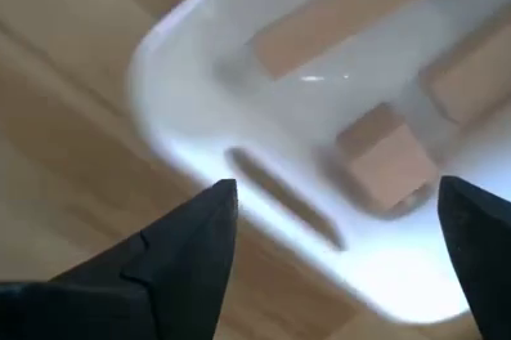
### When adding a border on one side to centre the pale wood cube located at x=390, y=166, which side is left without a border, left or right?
Left

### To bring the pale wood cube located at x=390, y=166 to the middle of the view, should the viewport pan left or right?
Right

